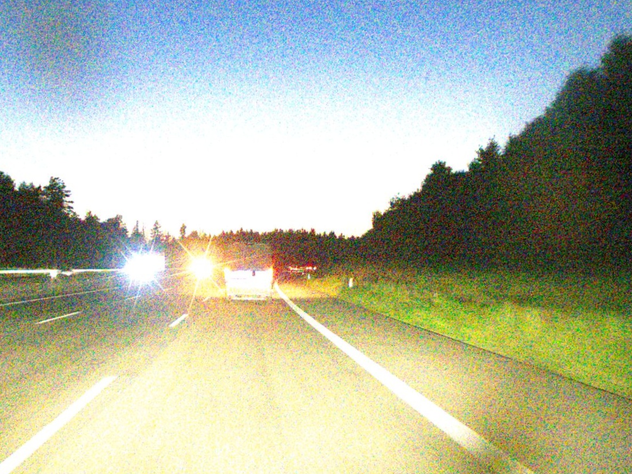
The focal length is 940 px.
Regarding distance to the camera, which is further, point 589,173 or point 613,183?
point 589,173

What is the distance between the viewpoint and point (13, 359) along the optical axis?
15.0 metres

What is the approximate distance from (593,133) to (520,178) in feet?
16.7

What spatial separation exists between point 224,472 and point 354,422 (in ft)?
9.22

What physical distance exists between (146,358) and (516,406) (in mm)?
6953

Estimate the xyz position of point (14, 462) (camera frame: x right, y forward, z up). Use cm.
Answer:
(-239, 725, -170)

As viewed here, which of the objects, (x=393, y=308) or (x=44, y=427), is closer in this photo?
(x=44, y=427)

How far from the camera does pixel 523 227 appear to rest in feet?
129

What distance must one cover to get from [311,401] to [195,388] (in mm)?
1818

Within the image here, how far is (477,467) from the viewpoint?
7.44 m

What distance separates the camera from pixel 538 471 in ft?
24.3

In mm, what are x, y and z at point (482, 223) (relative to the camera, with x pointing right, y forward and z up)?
(9051, 51814, 674)

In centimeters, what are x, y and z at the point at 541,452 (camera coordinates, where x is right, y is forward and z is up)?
(194, 820, -178)

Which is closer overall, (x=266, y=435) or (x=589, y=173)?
(x=266, y=435)

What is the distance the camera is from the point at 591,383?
44.5ft

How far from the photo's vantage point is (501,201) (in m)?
55.3

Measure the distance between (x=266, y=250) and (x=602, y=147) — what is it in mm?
17548

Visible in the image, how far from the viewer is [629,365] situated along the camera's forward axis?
13402 millimetres

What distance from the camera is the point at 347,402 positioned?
10.9 m

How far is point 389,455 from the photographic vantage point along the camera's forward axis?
7932 mm

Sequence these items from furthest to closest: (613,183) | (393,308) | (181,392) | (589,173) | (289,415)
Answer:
1. (589,173)
2. (613,183)
3. (393,308)
4. (181,392)
5. (289,415)

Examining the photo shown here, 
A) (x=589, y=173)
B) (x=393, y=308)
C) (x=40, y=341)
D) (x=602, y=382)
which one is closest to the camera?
(x=602, y=382)

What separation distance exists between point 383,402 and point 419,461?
3.39m
